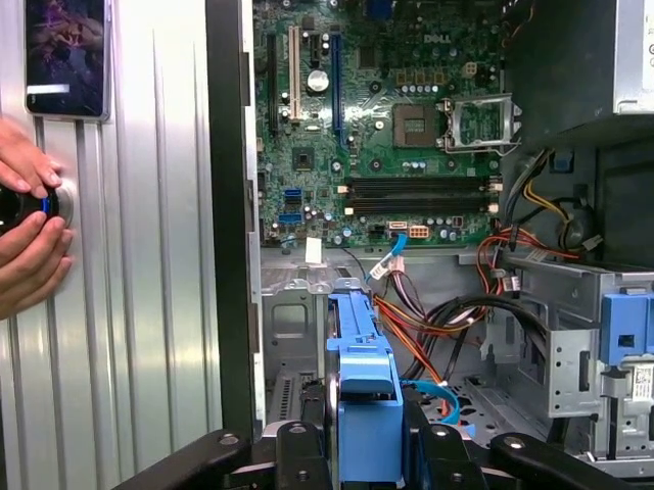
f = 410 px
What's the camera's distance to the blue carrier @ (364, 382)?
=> 129mm
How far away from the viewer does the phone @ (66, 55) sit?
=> 384mm
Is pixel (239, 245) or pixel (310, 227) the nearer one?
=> pixel (239, 245)
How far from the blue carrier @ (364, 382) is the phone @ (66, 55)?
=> 432mm
